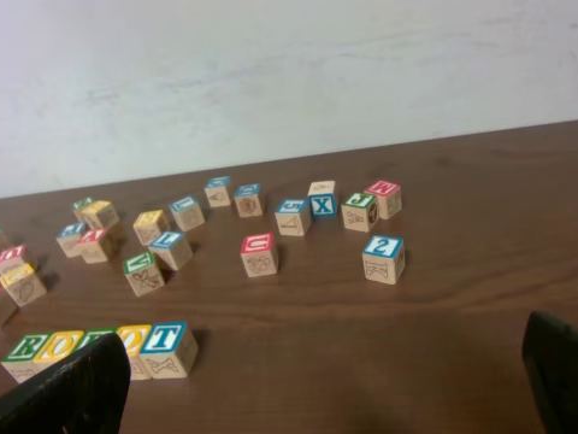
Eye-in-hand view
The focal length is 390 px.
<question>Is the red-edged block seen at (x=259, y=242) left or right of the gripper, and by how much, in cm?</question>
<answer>5.4 left</answer>
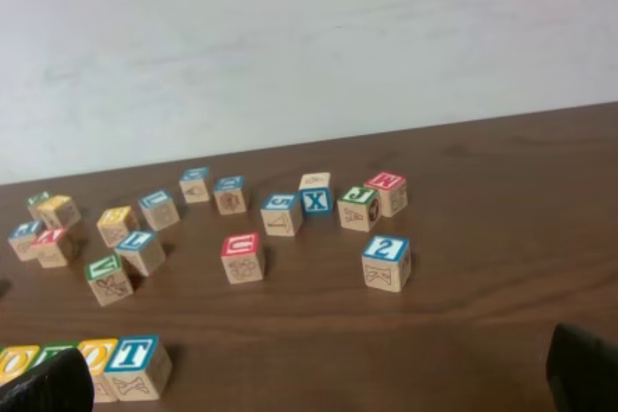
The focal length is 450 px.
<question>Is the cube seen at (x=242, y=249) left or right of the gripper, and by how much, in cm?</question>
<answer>5.4 left</answer>
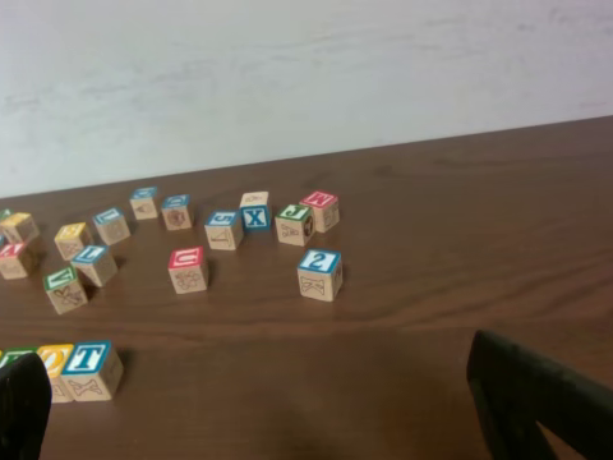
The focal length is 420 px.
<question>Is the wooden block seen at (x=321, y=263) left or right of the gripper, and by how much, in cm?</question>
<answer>6.1 right</answer>
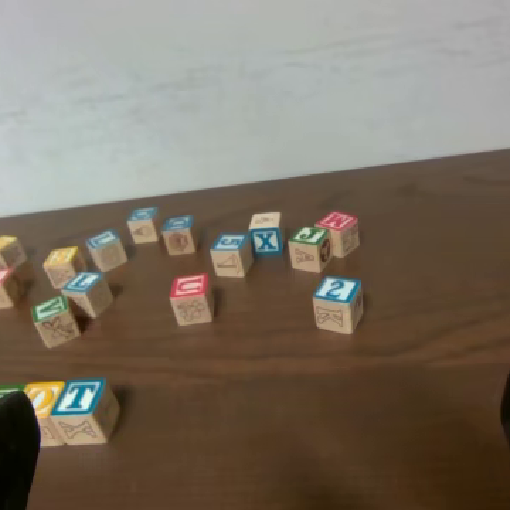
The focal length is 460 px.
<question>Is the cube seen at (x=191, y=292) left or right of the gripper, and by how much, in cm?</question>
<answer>5.3 left</answer>
